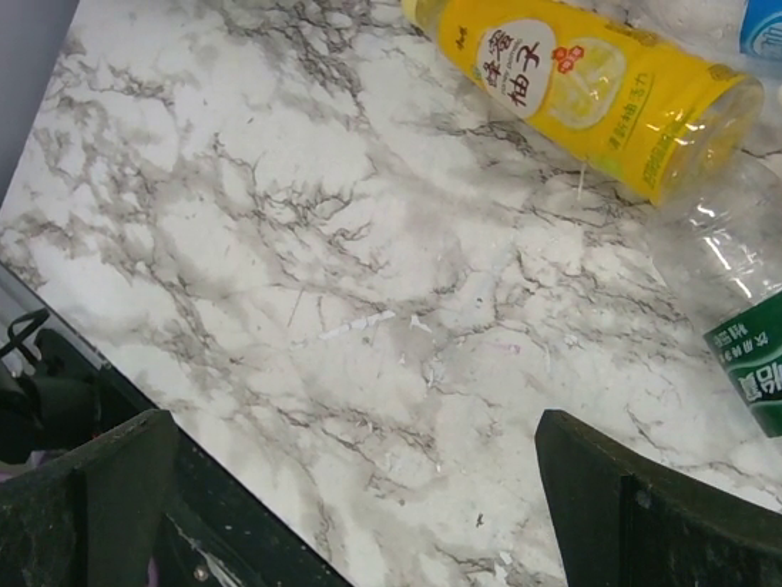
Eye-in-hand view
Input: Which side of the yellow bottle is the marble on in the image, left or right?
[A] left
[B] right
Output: A
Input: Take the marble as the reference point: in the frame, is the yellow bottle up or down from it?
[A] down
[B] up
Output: B
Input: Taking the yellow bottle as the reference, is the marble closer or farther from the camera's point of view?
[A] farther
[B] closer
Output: A
